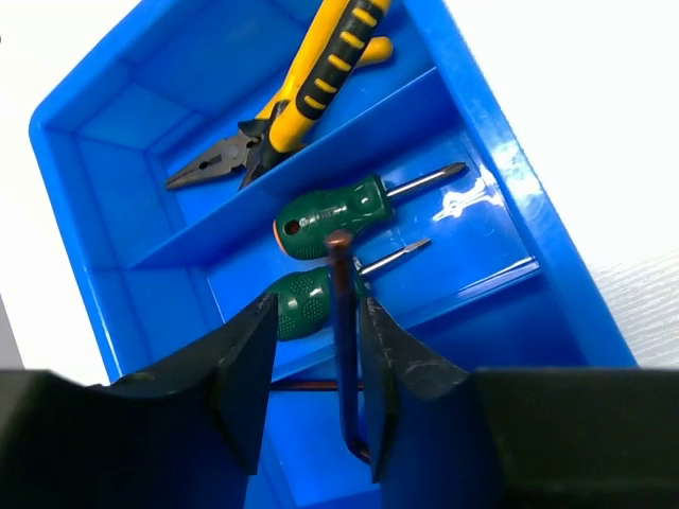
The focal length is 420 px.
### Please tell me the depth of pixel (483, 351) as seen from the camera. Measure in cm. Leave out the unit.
20.0

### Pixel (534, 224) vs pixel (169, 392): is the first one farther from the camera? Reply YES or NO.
YES.

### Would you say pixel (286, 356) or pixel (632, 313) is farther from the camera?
pixel (286, 356)

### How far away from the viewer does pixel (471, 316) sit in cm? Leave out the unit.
20.1

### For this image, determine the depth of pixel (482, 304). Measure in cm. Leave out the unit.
19.8

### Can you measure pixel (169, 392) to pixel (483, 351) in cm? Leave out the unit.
16.8

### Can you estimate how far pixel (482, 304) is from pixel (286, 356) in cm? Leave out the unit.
11.4

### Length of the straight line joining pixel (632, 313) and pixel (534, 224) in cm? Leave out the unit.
10.1

